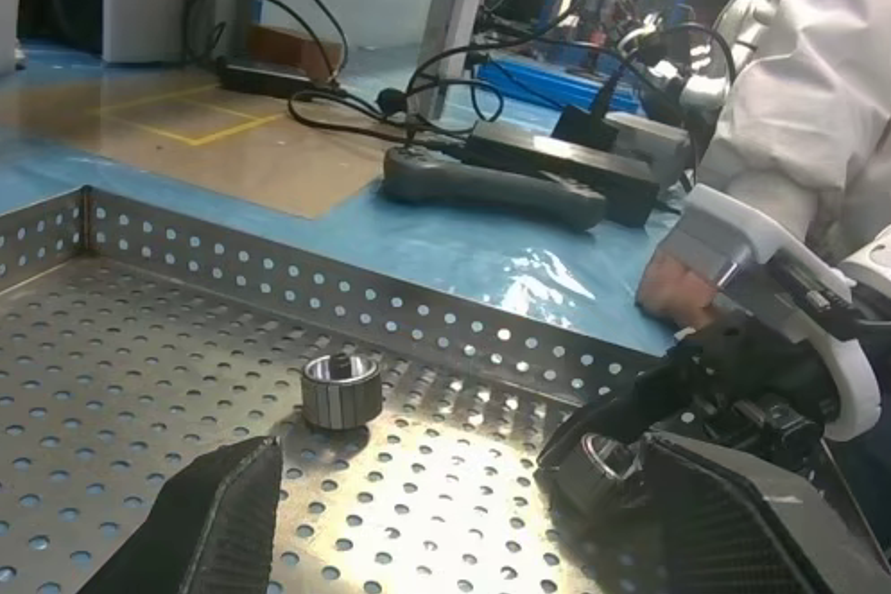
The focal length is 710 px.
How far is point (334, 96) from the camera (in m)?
0.934
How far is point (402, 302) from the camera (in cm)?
37.0
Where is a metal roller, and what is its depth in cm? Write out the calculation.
Location: (341, 384)
Endpoints: (302, 394), (380, 389)
Apparent size = √((380 - 302)² + (394 - 389)²) = 78 px
Actual size ≈ 3.3 cm
Depth = focal length × actual size / apparent size = 710 × 3.3 / 78 = 30.0 cm
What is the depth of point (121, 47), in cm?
86.3
